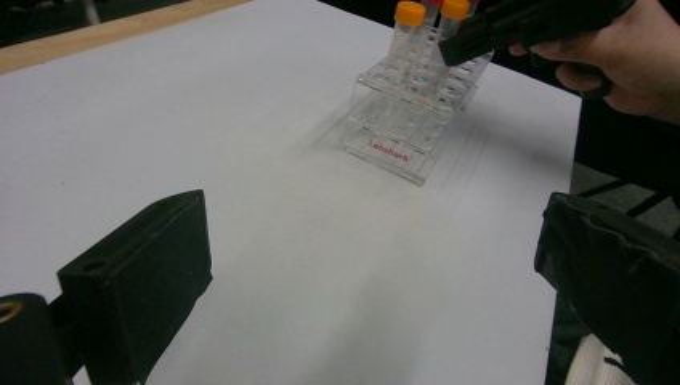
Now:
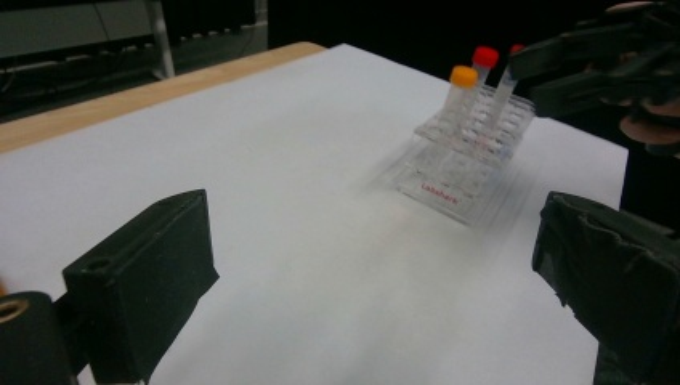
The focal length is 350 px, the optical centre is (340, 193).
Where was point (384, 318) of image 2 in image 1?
[327, 296]
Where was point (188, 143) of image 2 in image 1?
[92, 106]
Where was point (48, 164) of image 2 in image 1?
out of view
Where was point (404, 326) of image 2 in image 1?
[351, 303]
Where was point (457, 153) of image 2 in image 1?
[406, 104]
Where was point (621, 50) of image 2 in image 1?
out of view
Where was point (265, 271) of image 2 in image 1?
hidden
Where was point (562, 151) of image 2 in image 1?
[517, 101]
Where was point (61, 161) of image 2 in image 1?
out of view
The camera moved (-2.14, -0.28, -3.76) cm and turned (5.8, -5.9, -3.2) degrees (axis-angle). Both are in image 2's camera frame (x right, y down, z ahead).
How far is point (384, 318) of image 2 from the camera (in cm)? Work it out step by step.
In image 1: (327, 296)
Lens distortion: small
Without the rotation = (327, 296) rotated by (-5.8, 5.9, 3.2) degrees = (356, 336)
Shift in x = 356 − 384 = -28 px
Pixels from centre = 356 − 340 = 16 px
Depth = (focal length × move right − pixels from centre × move ahead) / shift = (350 × (-2.14) − 16 × (-3.76)) / (-28) = (-749 − (-60.16)) / (-28) = -688.84 / (-28) = 24.6 cm
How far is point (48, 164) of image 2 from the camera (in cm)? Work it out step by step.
In image 1: out of view, so can't triangulate
Estimated depth ≈ 32.5 cm
